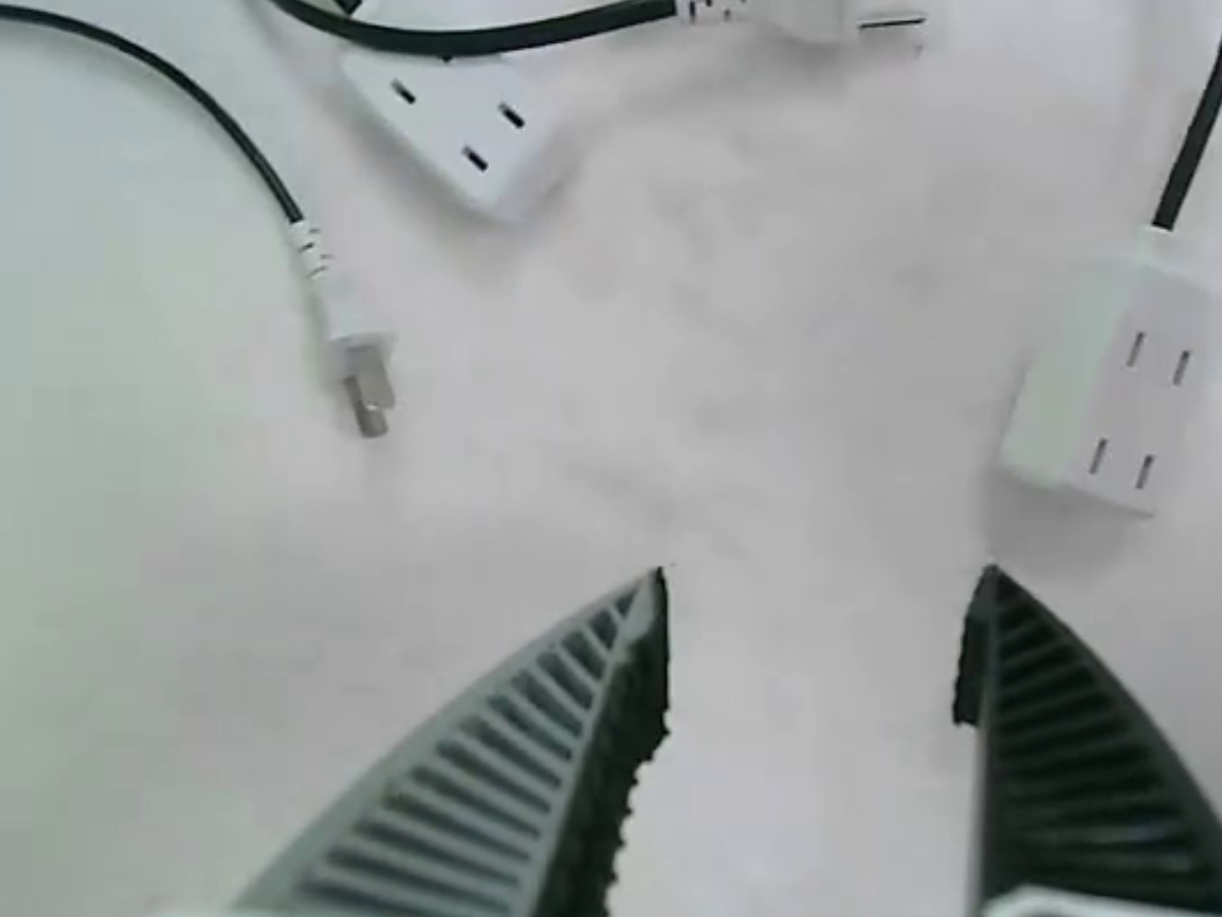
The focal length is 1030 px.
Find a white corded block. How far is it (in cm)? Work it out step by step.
Position in the image: (471, 120)
Opposite edges: (415, 155), (507, 63)
Size in the image = sqrt((507 - 415)^2 + (155 - 63)^2) = 130 px
Actual size ≈ 2.8 cm
Distance = focal length * actual size / size in the image = 1030 * 2.8 / 130 = 22.2 cm
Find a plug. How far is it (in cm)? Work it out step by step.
Position in the image: (1108, 395)
Opposite edges: (1078, 488), (1163, 232)
Size in the image = sqrt((1163 - 1078)^2 + (488 - 232)^2) = 270 px
Actual size ≈ 5.8 cm
Distance = focal length * actual size / size in the image = 1030 * 5.8 / 270 = 22.1 cm
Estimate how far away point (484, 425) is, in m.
0.240
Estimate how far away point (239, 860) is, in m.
0.248
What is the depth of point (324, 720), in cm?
24.5
